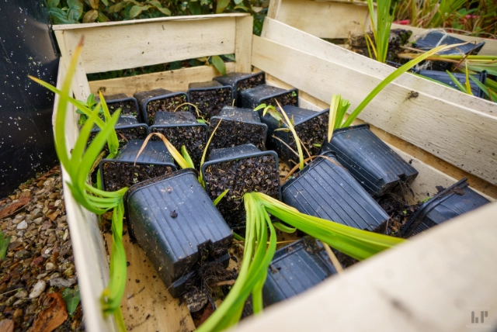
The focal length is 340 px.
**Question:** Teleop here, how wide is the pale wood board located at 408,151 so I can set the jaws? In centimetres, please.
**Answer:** 8 centimetres, roughly.

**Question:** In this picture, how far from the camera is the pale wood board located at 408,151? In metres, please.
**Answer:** 0.49 metres or so.

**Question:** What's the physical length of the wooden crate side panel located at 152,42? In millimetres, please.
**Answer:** Looks like 328 millimetres.

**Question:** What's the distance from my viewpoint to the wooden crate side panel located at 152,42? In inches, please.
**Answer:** Depth: 24 inches.

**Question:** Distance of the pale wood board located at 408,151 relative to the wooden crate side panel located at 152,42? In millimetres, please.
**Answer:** Somewhere around 463 millimetres.

